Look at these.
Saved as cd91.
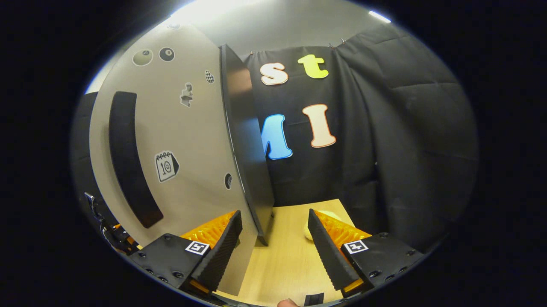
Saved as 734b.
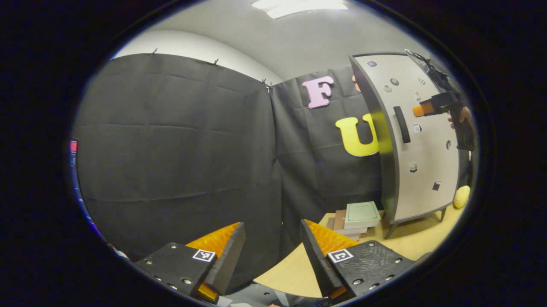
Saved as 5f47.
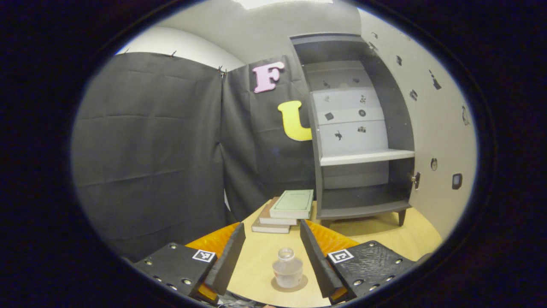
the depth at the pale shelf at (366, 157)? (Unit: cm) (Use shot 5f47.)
36 centimetres
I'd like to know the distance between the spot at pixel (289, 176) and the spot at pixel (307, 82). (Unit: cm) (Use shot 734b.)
99 centimetres
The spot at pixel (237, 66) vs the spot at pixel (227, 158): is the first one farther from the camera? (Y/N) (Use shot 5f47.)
Y
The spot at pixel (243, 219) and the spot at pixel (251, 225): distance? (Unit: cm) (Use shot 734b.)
9 centimetres
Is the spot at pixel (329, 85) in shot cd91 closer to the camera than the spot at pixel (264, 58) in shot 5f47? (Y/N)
Y
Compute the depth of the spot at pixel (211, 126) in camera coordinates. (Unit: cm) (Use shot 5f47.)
101 centimetres
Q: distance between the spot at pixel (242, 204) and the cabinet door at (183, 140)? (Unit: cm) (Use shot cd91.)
25 centimetres
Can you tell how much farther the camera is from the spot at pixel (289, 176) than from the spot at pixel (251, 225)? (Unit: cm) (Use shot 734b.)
29 centimetres
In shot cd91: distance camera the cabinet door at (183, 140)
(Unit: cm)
18 centimetres
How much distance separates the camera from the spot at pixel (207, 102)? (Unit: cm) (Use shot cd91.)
26 centimetres
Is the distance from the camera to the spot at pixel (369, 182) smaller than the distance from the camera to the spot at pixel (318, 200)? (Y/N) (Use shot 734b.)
Y
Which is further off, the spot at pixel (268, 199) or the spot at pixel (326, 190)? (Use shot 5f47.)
The spot at pixel (268, 199)
